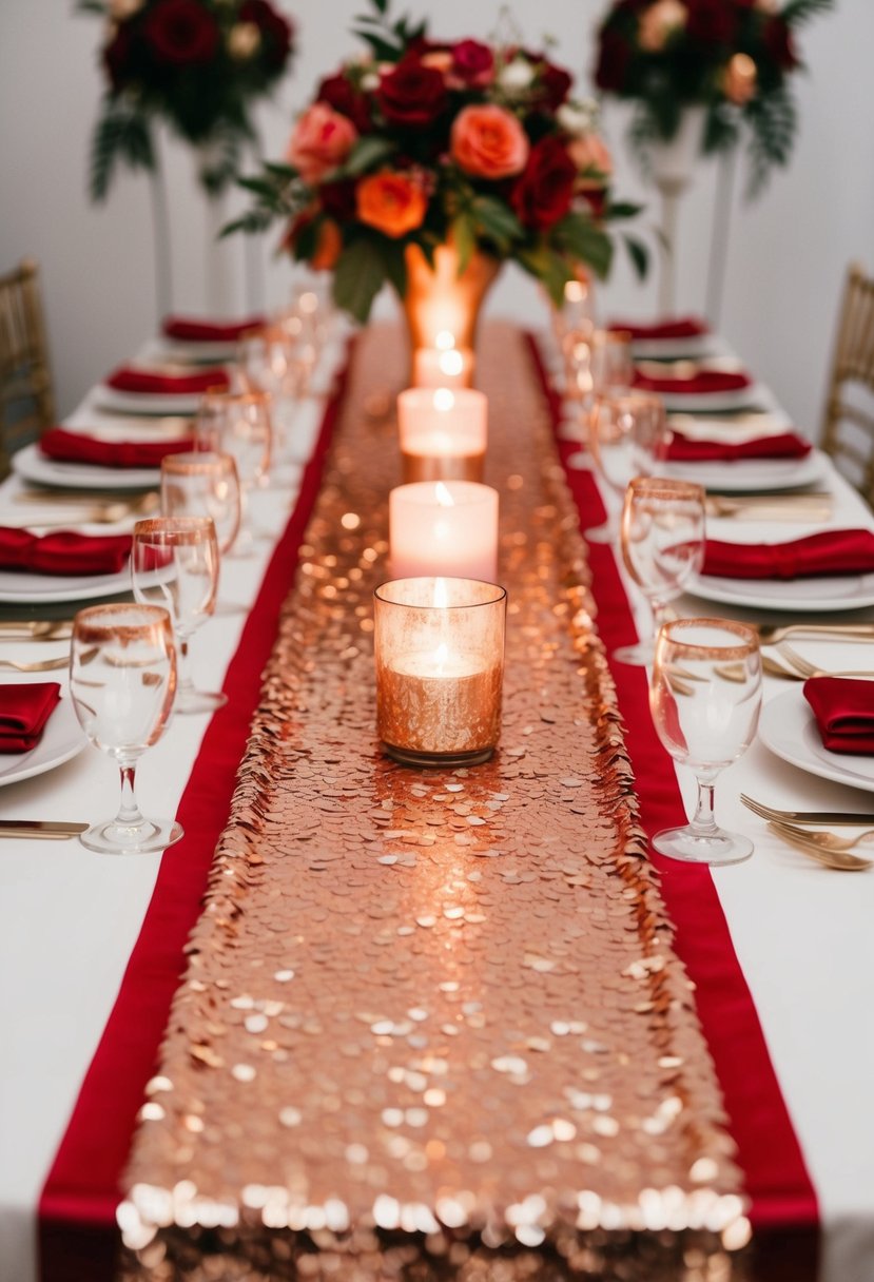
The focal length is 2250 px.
Query: Which of these is closer to the viewer: the gold vase at pixel (445, 297) or the point at (308, 937)?
A: the gold vase at pixel (445, 297)
B: the point at (308, 937)
Result: B
Query: How far is the white dinner plate at pixel (751, 473) from where the picture was taken?
A: 278 cm
B: 181 cm
C: 118 cm
D: 427 cm
Result: A
Query: Nearer to camera: the folded napkin at pixel (108, 450), or the point at (720, 1052)?
A: the point at (720, 1052)
B: the folded napkin at pixel (108, 450)
Result: A
Query: the camera and the point at (837, 545) less than 300 cm apart?
A: Yes
B: No
Result: A
Query: What's the depth of the point at (348, 636) in this frame?
A: 123 cm
B: 68 cm
C: 220 cm
D: 38 cm
Result: C
